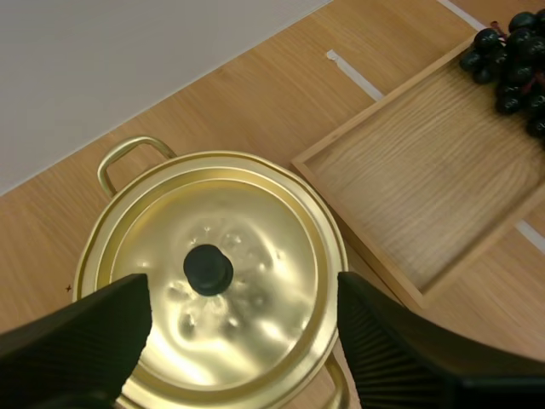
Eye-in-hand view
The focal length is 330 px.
estimated width of the small dark knob	25 mm
estimated depth of the small dark knob	180 mm
